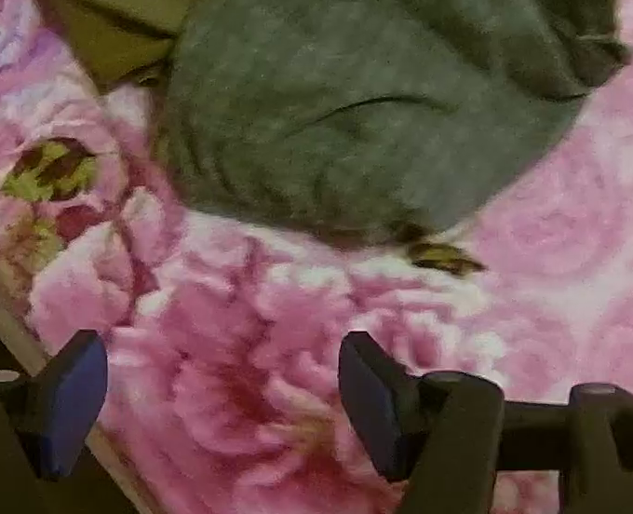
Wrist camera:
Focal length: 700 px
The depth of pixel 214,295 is 39cm.
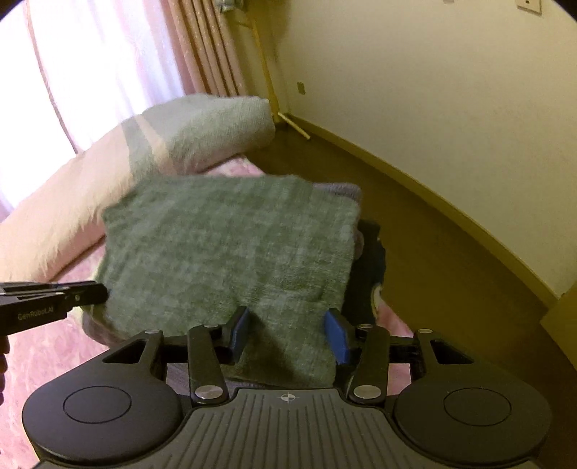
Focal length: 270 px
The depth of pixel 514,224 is 81cm.
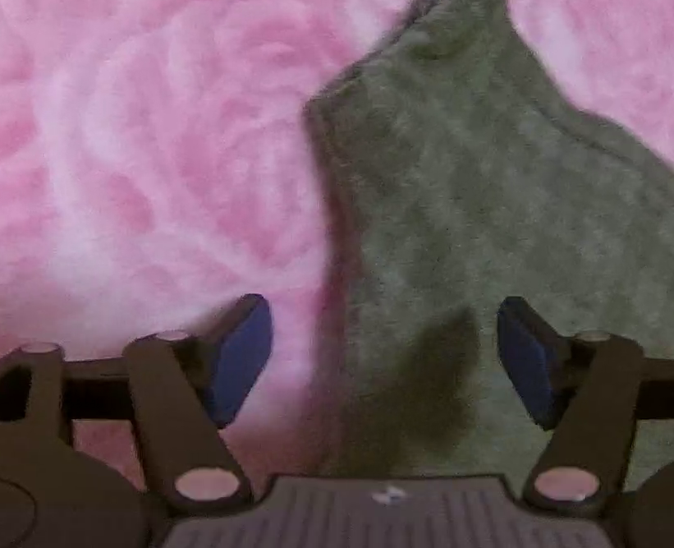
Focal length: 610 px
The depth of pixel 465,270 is 18cm.
